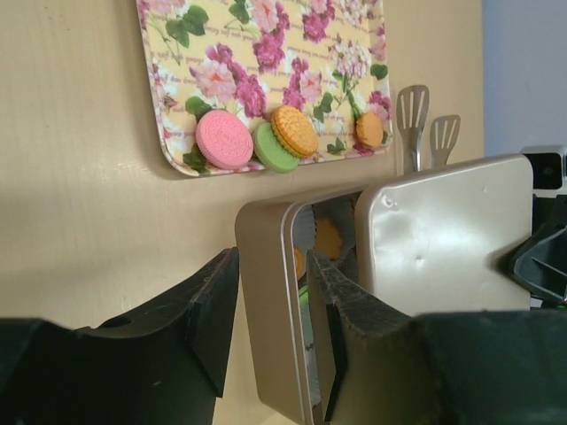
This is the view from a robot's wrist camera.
Prompt: If this image were mirrored left-to-right, would the pink cookie at (225, 142) then be to the right or left of the orange cookie at (368, 124)?
Response: right

Prompt: Put a dot at the midpoint of the orange cookie at (368, 124) and the pink cookie at (225, 142): is the orange cookie at (368, 124) to the dot's right or left?
Response: right

